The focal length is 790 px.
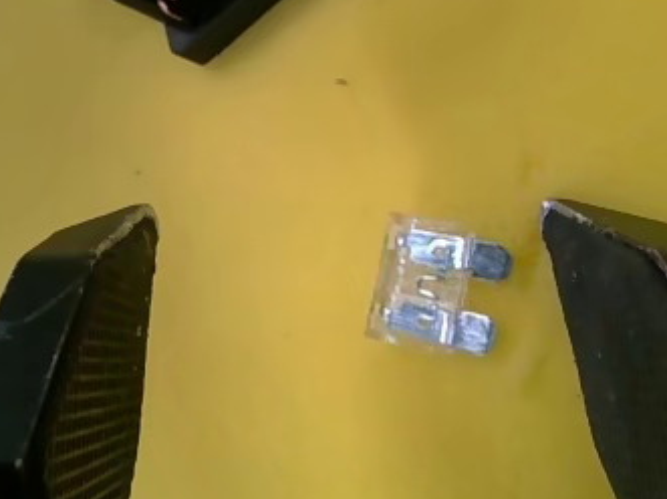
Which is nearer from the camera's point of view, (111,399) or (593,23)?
(111,399)

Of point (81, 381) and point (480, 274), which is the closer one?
point (81, 381)

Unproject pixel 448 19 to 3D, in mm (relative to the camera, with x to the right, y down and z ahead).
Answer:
(18, -35, 120)

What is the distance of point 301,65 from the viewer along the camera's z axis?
0.141m

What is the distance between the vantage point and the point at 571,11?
0.107 m

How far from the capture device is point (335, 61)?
13.5 centimetres

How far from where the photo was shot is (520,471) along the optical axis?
104 mm

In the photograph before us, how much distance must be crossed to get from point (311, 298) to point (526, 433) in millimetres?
41

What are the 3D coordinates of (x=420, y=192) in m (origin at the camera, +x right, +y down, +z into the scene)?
(0.013, -0.009, 0.120)

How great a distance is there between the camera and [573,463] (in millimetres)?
99

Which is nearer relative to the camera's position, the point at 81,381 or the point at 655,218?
the point at 81,381

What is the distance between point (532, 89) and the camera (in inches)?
4.31

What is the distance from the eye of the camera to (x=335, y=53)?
0.444 ft

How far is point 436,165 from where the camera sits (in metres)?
0.119

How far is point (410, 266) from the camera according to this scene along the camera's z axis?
4.64 inches

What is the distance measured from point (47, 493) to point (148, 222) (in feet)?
0.174

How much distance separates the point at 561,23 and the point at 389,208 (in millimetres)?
37

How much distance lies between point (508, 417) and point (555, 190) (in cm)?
3.0

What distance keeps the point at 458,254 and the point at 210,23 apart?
0.230 ft

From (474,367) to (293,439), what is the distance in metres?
0.033

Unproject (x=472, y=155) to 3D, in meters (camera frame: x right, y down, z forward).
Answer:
(0.020, -0.014, 0.115)
